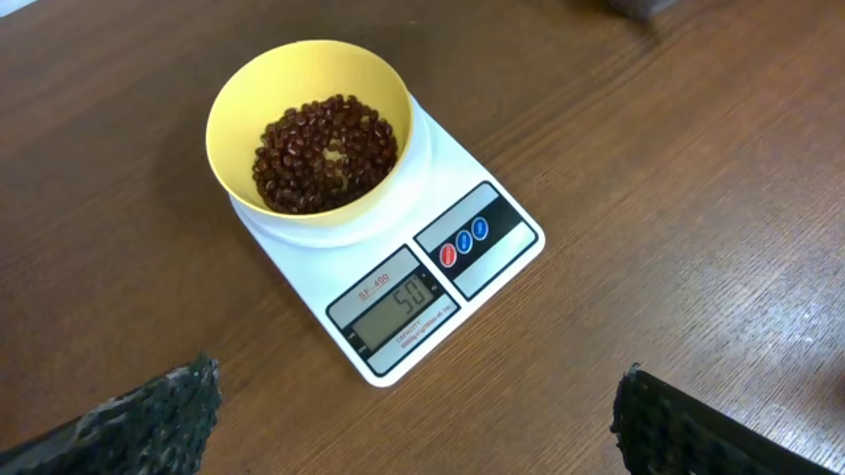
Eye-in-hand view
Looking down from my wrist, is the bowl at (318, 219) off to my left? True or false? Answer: true
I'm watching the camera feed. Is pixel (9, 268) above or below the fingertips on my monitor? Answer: above
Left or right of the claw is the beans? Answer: left
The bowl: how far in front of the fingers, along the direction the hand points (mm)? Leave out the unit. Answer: 145
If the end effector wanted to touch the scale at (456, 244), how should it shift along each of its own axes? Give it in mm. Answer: right by 22, down by 58, forward by 185
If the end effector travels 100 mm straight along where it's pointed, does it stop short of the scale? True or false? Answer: true
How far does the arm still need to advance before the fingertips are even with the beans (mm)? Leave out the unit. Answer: 210
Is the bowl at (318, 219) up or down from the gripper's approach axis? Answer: down
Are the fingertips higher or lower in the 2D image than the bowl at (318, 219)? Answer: lower
